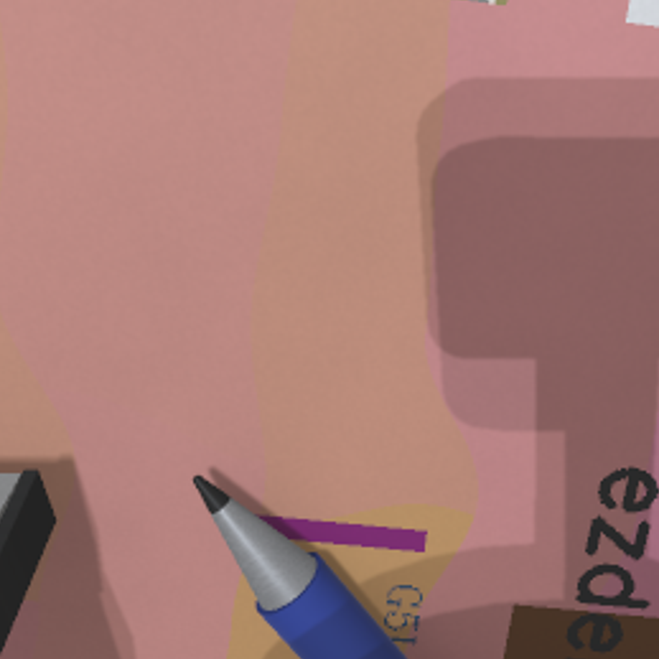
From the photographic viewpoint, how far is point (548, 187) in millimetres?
108

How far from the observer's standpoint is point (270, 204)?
4.41 inches

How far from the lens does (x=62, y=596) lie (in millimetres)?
138

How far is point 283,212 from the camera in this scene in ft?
0.37

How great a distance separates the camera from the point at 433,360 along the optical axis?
0.12m

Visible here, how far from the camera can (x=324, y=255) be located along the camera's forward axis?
0.374 ft

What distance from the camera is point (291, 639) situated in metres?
0.12

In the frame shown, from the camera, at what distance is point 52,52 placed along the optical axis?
0.11m

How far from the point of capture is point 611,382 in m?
0.12
